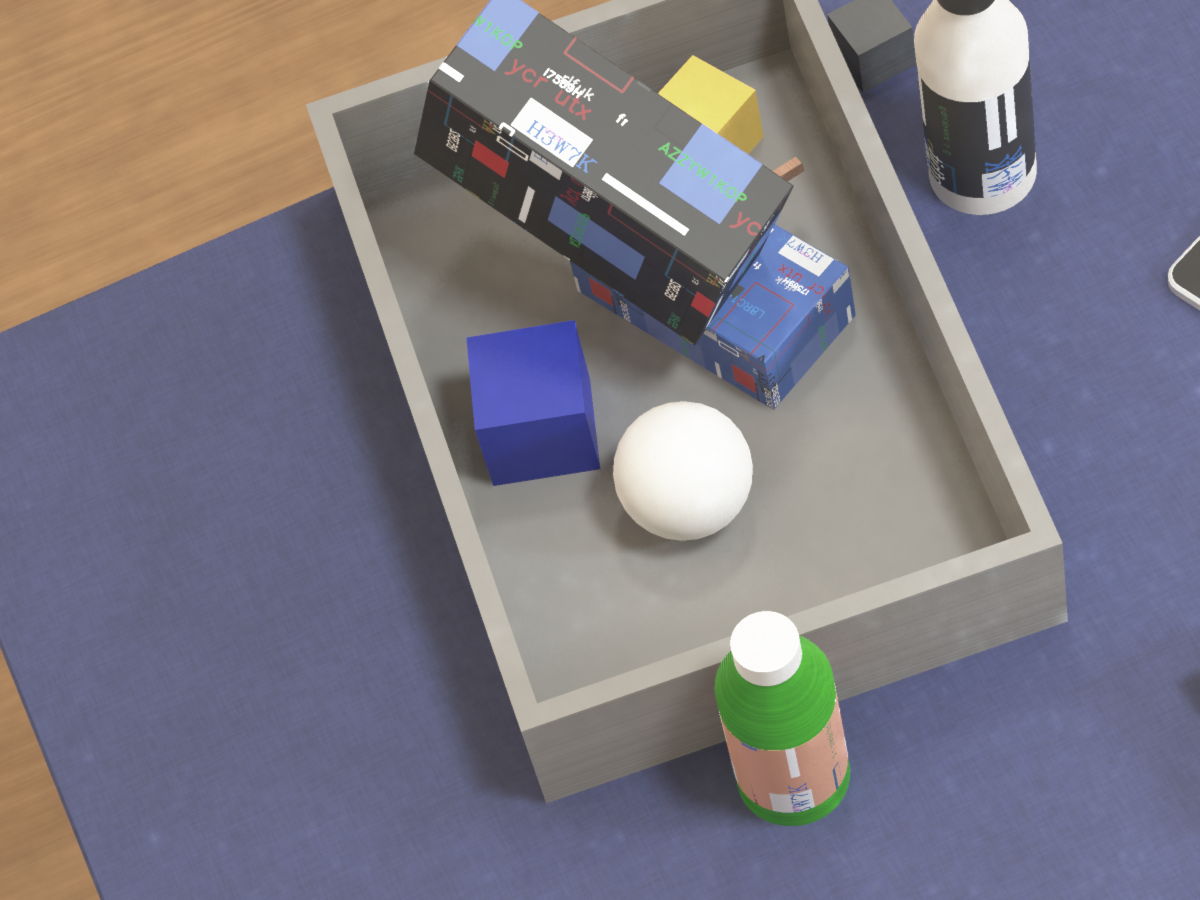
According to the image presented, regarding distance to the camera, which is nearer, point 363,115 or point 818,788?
point 818,788

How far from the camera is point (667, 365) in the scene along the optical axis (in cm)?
184.4

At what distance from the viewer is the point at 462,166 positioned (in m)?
1.78

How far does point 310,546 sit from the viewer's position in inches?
71.73

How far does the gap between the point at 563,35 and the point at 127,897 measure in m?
0.45

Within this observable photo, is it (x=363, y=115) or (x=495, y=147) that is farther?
(x=363, y=115)

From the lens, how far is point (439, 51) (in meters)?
2.81

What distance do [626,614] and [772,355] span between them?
14.4 centimetres

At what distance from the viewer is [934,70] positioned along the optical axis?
177.7 centimetres

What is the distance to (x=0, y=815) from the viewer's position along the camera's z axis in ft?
8.28

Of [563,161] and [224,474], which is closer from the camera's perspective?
[563,161]

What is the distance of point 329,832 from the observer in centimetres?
173.9

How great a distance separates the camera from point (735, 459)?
1750 mm

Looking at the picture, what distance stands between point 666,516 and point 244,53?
1.18m

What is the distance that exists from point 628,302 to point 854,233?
0.405ft

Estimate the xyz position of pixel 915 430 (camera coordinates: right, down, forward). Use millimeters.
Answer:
(154, -10, 1804)

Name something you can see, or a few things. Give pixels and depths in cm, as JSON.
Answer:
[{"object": "box", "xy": [598, 166], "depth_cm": 171.2}]

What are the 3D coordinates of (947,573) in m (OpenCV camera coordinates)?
(0.158, 0.056, 1.679)
